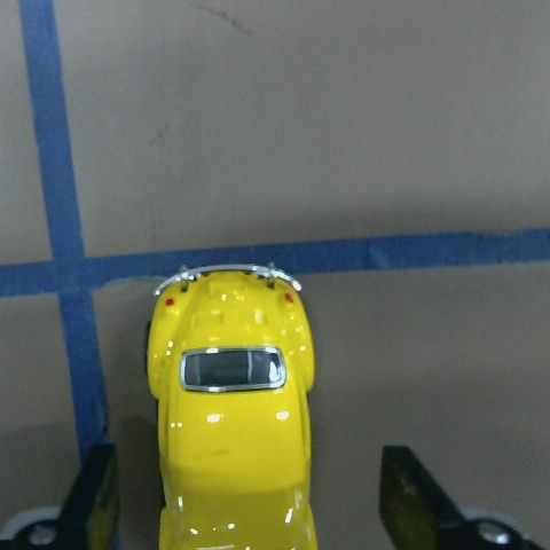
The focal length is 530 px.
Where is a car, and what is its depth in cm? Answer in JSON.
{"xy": [230, 425], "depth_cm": 13.5}
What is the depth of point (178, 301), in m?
0.15
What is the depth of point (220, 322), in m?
0.14
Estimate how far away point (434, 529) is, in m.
0.11
